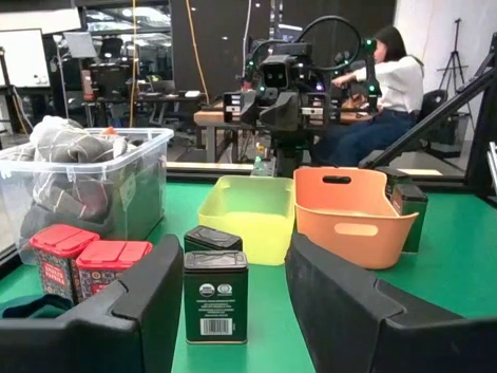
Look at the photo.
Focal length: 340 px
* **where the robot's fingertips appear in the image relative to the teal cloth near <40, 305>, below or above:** above
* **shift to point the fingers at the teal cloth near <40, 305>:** 15.9 cm to the left and 14.9 cm down
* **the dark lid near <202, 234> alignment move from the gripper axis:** 1.1 cm to the left and 10.5 cm down
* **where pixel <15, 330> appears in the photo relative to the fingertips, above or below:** below
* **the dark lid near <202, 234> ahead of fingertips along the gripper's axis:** 22.2 cm
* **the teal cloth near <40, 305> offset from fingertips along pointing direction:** 16.3 cm
